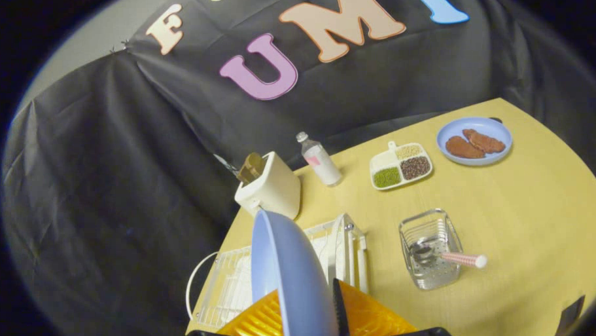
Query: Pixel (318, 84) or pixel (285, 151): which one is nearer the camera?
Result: pixel (318, 84)
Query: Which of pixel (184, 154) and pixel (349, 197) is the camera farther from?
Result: pixel (184, 154)
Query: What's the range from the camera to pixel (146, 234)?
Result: about 663 millimeters
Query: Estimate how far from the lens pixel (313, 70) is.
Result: about 774 millimeters
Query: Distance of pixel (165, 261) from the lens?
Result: about 669 millimeters
